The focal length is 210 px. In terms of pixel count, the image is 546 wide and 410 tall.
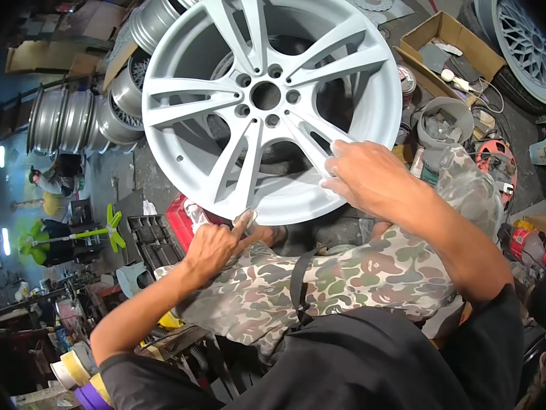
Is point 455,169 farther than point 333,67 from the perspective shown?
No

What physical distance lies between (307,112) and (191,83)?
0.248 metres

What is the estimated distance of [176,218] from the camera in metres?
0.856

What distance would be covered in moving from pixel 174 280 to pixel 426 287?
0.407m

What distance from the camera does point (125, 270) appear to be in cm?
118.7

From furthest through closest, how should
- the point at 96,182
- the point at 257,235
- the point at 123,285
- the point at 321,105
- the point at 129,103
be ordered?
the point at 96,182, the point at 123,285, the point at 129,103, the point at 257,235, the point at 321,105

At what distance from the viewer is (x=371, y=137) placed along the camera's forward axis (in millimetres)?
386

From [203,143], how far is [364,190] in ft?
1.638

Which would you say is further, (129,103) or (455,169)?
(129,103)

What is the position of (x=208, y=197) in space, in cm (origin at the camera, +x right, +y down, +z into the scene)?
(-14.0, -1.8, 44.3)

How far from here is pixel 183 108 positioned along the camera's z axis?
38.8 centimetres

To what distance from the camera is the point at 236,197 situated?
0.449 m

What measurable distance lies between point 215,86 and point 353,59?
27.9 cm

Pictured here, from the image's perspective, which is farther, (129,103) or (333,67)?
(129,103)

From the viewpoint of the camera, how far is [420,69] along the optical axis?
1.365 ft

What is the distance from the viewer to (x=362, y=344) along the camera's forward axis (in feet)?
0.795

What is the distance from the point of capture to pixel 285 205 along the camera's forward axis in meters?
0.452

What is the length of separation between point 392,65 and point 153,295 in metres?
0.584

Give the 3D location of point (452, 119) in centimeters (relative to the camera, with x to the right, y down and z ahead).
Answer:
(56.4, -27.7, 43.5)

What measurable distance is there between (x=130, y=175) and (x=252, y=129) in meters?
1.262

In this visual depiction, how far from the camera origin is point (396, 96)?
31.3 centimetres

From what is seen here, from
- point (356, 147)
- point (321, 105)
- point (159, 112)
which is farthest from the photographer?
point (321, 105)

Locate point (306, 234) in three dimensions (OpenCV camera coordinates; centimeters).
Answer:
(12.0, 10.8, 75.2)
